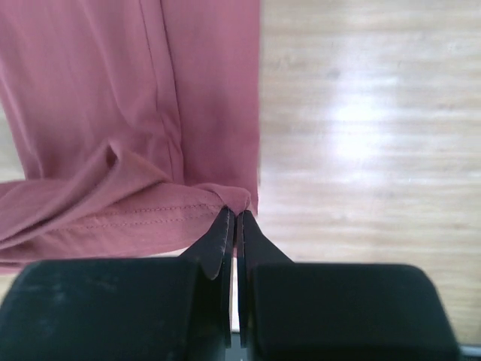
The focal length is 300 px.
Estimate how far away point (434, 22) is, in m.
0.191
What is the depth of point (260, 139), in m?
0.228
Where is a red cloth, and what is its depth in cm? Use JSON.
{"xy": [129, 95], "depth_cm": 20.4}
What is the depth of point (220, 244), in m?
0.093
